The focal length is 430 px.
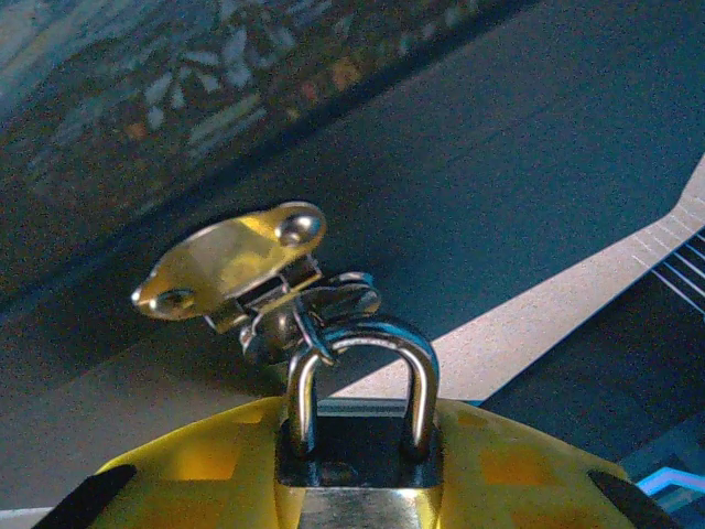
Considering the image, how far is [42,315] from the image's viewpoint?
5.2 cm

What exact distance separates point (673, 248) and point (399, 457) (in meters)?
0.674

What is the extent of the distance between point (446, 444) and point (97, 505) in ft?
0.167

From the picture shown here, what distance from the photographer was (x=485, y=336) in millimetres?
515

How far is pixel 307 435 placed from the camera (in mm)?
67

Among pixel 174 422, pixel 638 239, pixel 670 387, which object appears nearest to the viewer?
pixel 174 422

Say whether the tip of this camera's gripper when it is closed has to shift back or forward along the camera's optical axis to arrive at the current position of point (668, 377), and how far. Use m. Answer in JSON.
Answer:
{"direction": "forward", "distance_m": 0.495}

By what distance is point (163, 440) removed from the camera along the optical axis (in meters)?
0.070

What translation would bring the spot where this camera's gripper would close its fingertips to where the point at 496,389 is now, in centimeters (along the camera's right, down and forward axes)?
(23.7, 17.4, 61.5)

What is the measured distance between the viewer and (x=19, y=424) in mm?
66

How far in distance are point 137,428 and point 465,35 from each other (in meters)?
0.083

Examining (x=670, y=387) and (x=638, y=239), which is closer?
(x=638, y=239)

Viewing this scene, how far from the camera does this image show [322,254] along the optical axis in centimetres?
6.1

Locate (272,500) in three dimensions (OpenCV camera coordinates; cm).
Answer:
(-1.1, 3.4, 6.1)

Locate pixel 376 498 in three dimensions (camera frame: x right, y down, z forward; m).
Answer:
(0.004, 0.035, 0.063)

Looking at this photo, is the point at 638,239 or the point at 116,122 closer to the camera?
the point at 116,122

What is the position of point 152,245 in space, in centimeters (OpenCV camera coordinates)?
(-2.3, -0.2, 4.9)

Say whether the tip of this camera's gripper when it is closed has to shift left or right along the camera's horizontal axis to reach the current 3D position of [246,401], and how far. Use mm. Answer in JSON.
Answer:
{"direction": "left", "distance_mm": 23}

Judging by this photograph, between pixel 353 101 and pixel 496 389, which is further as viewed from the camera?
pixel 496 389

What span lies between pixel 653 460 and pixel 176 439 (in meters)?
0.712

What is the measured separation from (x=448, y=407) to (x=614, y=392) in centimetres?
67.4

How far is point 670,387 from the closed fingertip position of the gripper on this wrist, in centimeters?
67.1

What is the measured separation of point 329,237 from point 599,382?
71.3 centimetres

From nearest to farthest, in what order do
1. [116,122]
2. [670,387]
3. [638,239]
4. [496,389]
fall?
[116,122]
[638,239]
[670,387]
[496,389]

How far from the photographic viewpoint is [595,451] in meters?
0.622

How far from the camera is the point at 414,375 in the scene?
0.067 meters

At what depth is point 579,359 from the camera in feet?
2.174
